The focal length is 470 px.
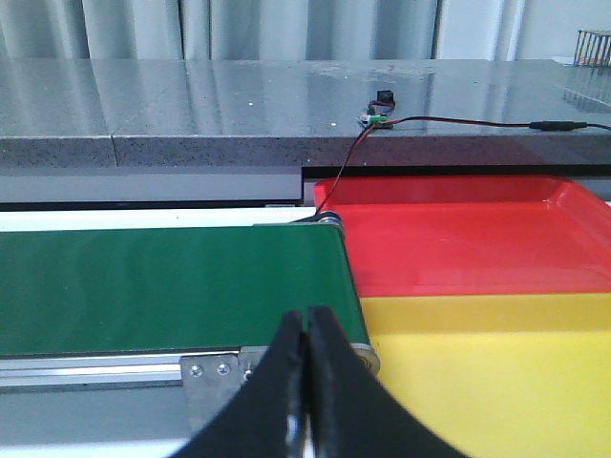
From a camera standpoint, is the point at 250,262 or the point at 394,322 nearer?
the point at 250,262

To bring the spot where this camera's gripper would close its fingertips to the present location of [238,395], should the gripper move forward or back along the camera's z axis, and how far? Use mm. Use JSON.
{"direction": "back", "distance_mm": 39}

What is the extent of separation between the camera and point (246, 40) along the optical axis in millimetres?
1141

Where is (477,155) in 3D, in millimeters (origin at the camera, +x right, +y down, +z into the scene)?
(211, -76, 567)

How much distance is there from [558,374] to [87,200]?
21.16 inches

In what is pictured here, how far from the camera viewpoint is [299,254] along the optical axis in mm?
361

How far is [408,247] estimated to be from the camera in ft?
1.675

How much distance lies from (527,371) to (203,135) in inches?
15.92

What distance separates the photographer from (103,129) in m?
0.568

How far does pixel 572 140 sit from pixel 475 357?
341 mm

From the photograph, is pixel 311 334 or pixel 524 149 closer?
pixel 311 334

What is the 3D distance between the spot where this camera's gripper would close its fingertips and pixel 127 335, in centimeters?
20.1

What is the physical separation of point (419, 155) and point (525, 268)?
17.6 cm

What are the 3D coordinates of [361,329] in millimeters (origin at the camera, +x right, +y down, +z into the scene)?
(36, 67, 284)

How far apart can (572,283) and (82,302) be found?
427mm

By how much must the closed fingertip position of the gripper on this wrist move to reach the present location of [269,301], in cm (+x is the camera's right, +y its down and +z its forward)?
(-2.5, 2.3, 19.4)

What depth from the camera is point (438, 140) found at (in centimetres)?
55.8

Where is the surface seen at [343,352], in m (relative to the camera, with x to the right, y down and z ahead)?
(0.008, 0.026, 0.091)

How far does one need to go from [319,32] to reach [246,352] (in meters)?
1.021

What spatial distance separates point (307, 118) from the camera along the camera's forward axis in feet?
2.051

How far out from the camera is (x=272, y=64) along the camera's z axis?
1016 mm

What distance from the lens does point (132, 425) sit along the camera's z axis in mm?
292

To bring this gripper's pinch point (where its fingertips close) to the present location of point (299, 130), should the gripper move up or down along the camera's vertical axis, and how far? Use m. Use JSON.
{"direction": "up", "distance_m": 0.139}

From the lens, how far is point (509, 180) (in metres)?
0.590

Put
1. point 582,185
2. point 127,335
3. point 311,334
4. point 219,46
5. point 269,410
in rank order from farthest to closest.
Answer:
point 219,46 > point 582,185 > point 127,335 > point 311,334 > point 269,410

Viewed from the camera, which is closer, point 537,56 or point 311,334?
point 311,334

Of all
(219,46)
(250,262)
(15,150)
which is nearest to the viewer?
(250,262)
